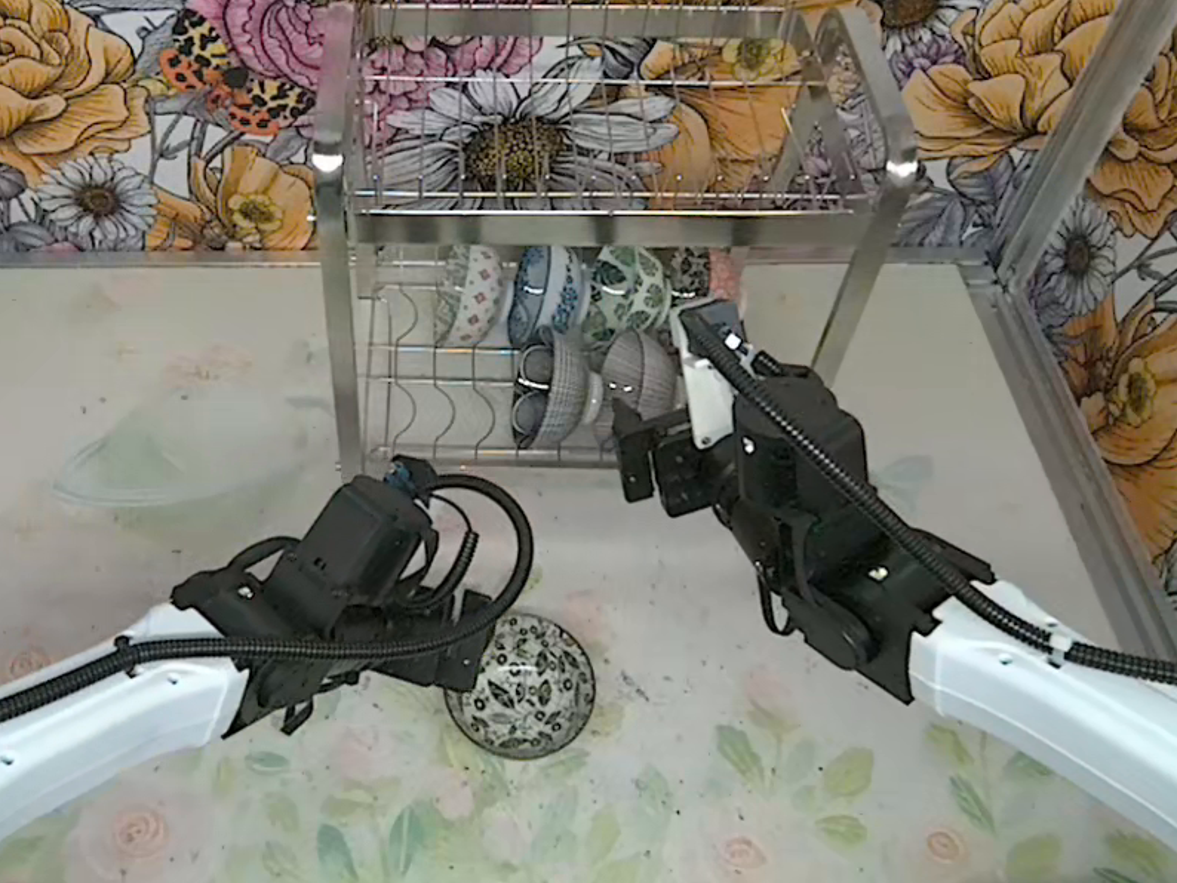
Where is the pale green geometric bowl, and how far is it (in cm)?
(473, 268), 103.9 cm
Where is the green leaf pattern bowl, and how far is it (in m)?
(635, 291), 1.045 m
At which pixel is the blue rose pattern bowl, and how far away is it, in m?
(531, 274), 1.140 m
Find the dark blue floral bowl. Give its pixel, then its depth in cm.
(531, 363), 106.1 cm
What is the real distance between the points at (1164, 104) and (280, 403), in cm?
87.1
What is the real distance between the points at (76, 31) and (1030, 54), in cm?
91.2
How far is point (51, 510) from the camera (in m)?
1.017
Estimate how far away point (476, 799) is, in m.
0.865
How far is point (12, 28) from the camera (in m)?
1.047
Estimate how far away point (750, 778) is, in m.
0.879
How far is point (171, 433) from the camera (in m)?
1.067
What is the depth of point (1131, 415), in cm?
108.8
